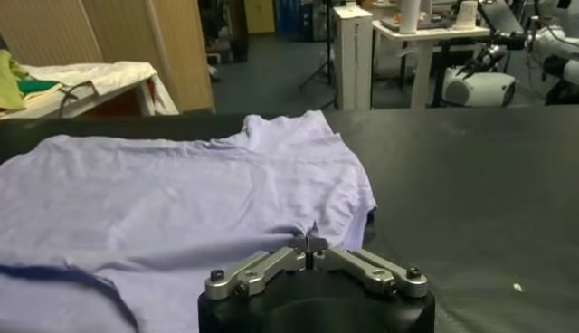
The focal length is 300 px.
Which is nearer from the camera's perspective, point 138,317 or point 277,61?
point 138,317

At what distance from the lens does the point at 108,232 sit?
0.303m

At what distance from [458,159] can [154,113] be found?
118.5 centimetres

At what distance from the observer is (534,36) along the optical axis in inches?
46.92

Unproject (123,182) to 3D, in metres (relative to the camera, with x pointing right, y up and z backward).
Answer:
(-0.222, -0.014, -0.392)

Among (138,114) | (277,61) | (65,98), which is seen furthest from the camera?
(277,61)

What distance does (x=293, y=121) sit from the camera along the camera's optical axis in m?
0.514

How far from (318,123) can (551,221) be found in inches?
12.74

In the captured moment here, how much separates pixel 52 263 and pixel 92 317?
7.9 centimetres

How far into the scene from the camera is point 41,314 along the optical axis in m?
0.222

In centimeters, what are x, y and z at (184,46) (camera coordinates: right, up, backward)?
(-81.7, 95.1, -225.3)

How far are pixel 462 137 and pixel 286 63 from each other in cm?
424.7

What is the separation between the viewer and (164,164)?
1.401ft

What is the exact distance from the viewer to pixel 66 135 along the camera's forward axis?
0.559 metres

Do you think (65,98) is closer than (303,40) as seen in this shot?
Yes

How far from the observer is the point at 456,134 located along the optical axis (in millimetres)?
432

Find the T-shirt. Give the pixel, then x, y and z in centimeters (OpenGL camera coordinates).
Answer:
(182, 195), at (-13.0, -2.9, -35.3)

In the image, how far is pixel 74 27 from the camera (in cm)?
200.5
